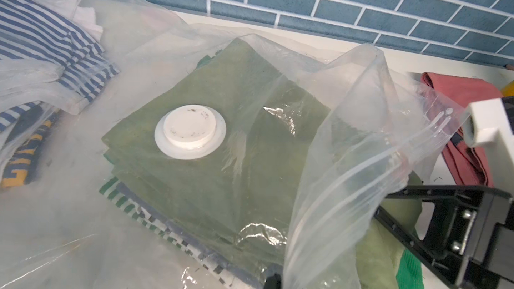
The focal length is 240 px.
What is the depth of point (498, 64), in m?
0.591
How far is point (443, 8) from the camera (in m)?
0.457
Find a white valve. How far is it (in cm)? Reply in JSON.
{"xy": [189, 131], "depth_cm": 21.9}
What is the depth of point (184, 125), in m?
0.222
